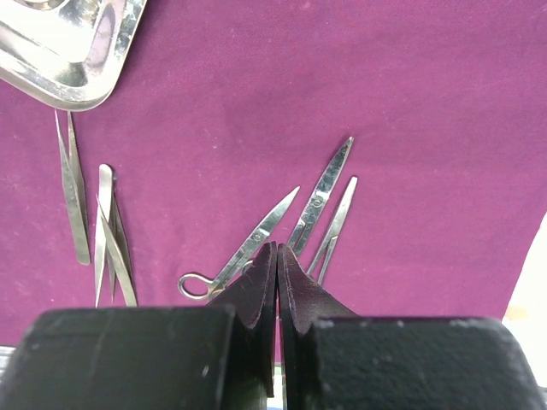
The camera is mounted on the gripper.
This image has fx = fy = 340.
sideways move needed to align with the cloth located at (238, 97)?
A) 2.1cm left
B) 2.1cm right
A) 2.1cm left
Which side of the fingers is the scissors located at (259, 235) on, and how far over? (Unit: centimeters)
1.3cm left
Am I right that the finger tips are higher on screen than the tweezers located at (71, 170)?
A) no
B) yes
A) no
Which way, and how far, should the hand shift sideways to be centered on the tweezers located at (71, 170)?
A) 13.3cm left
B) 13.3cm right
A) 13.3cm left
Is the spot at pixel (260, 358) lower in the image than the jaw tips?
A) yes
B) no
A) yes
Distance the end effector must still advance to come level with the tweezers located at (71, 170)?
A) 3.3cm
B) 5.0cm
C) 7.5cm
C) 7.5cm
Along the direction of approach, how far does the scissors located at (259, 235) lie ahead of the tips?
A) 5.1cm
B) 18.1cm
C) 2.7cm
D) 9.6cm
A) 5.1cm
